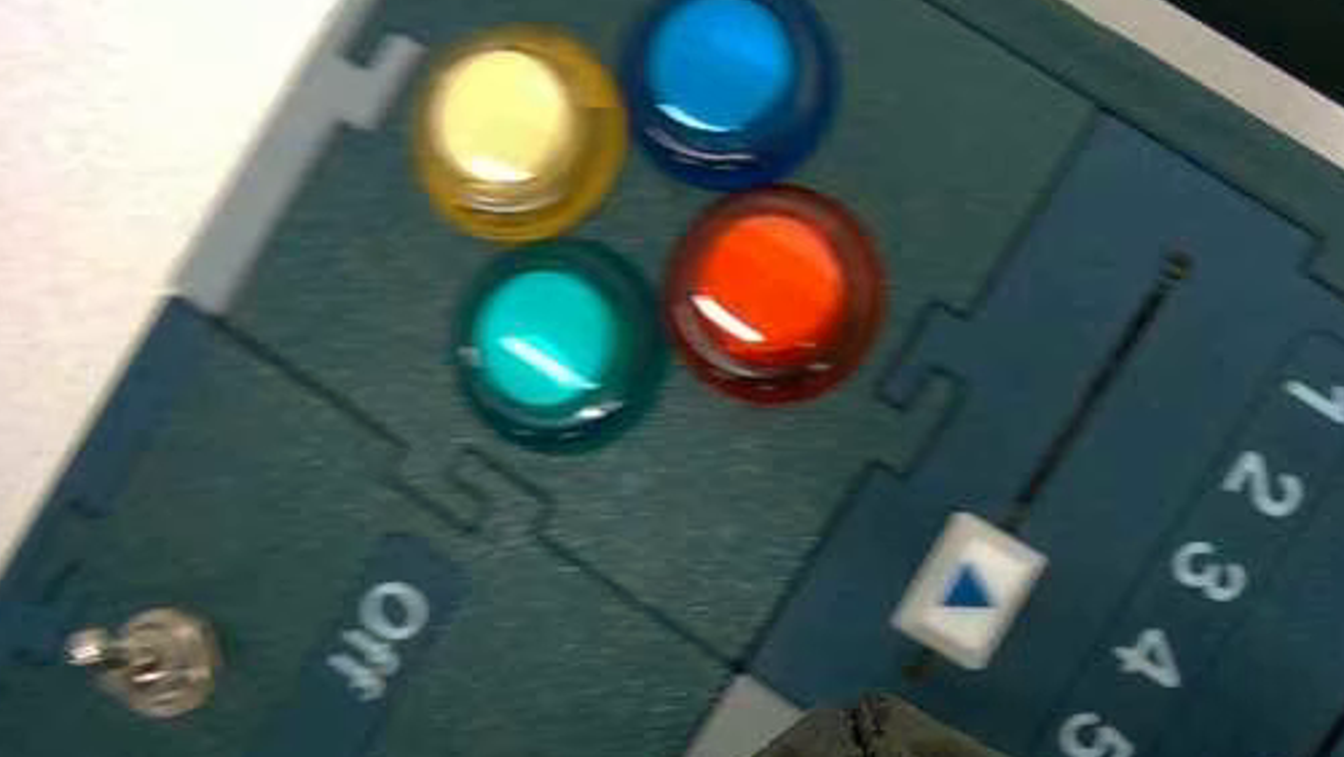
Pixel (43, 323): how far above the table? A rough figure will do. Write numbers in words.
Zero centimetres

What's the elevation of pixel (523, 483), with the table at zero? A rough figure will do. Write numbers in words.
Nine centimetres

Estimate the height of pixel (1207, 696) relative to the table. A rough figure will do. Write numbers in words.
Nine centimetres

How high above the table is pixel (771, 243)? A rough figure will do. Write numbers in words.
Ten centimetres

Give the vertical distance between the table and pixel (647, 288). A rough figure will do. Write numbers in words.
Nine centimetres

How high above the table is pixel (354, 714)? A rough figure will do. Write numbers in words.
Nine centimetres

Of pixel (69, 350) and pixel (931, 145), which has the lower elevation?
Pixel (69, 350)

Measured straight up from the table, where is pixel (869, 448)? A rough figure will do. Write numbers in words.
Nine centimetres

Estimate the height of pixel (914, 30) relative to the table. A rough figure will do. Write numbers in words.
Nine centimetres

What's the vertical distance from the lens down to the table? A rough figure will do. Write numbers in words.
Twenty-six centimetres

